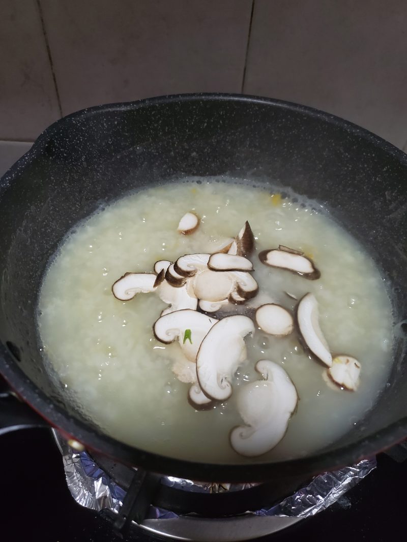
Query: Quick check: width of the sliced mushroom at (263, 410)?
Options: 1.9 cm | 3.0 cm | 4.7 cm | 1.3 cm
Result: 3.0 cm
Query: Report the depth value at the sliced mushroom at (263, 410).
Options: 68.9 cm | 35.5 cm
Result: 35.5 cm
